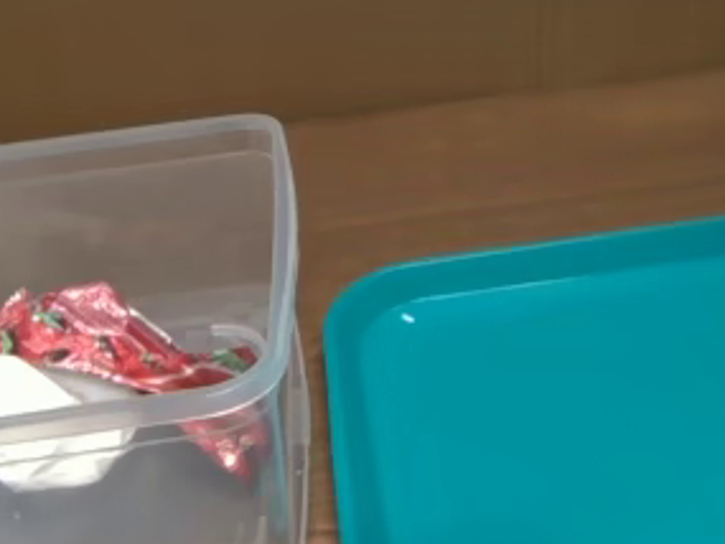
Does the point at x=436, y=527 appear deeper in the image than the point at x=657, y=158?
nope
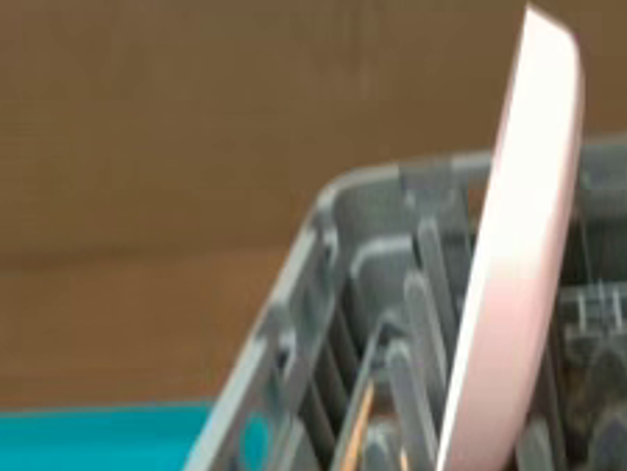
Does the point at x=489, y=76 appear deeper in the image than the point at x=519, y=199?
yep
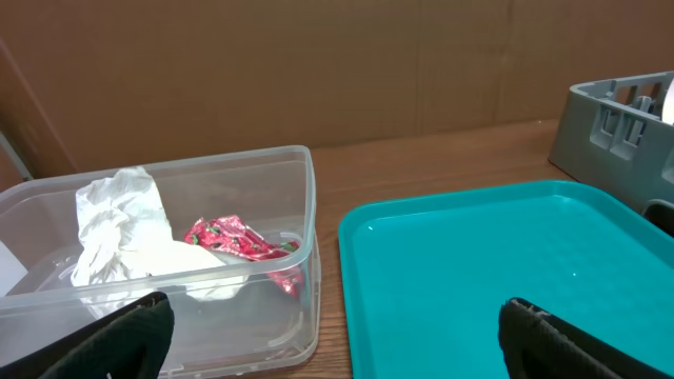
Does the point at x=306, y=85 appear deeper in the image than the point at x=621, y=218?
yep
